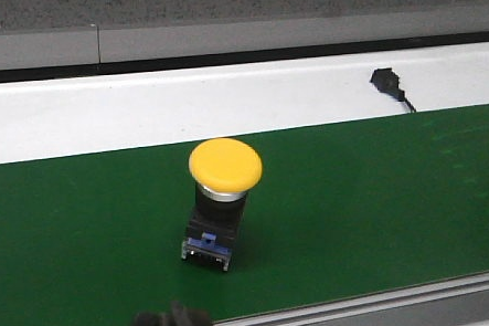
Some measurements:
### For a two-finger grasp, how wide is the yellow button at 225,165?
1) 7 cm 2) 1 cm 3) 4 cm 4) 2 cm
3

### Q: distance between the yellow button at 225,165 and the small black connector at 384,79?
1) 5 cm 2) 36 cm 3) 9 cm 4) 18 cm
2

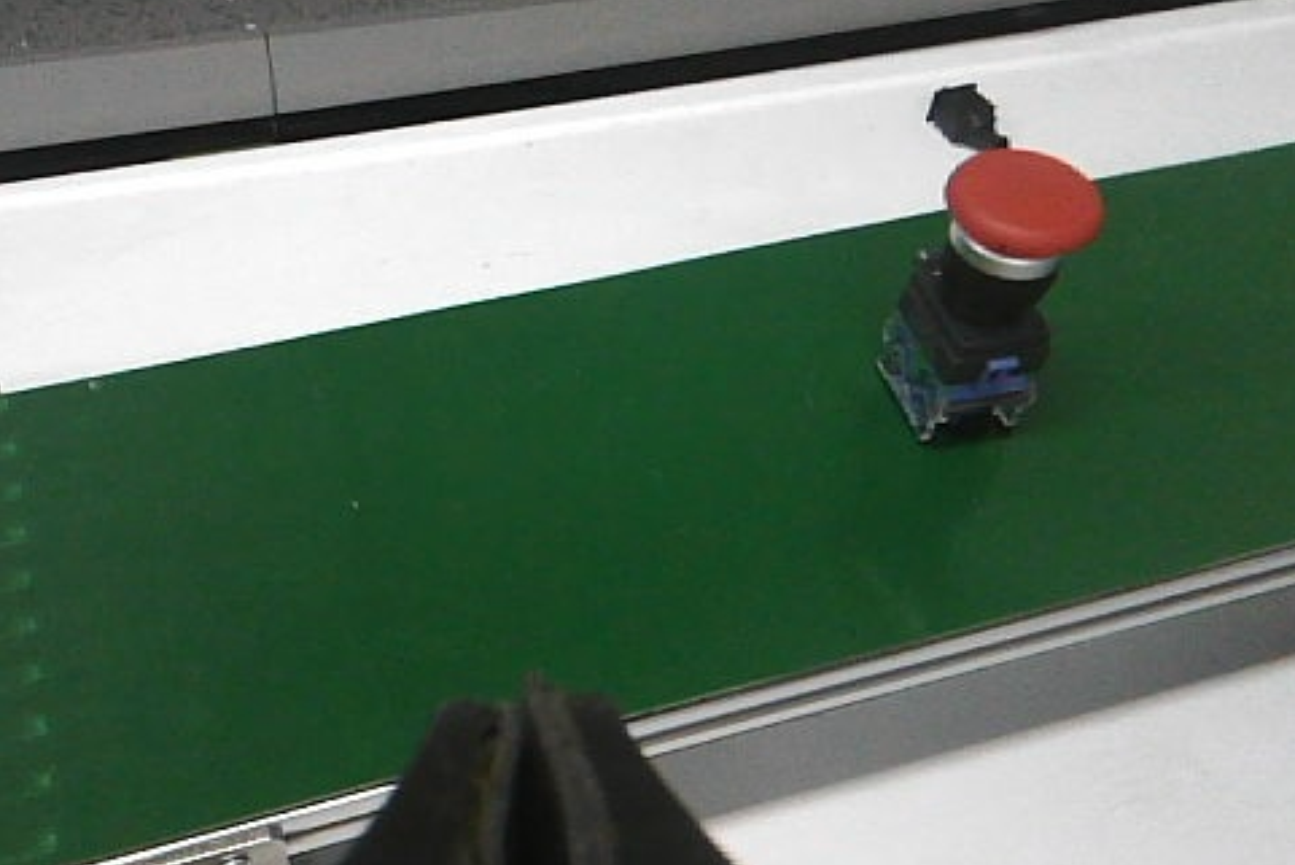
### For a two-finger grasp, how wide is the red button at 1024,203?
1) 3 cm 2) 2 cm 3) 5 cm
1

### Q: distance between the green conveyor belt at 65,623 and the red button at 1024,203?
1) 54 cm 2) 25 cm
2

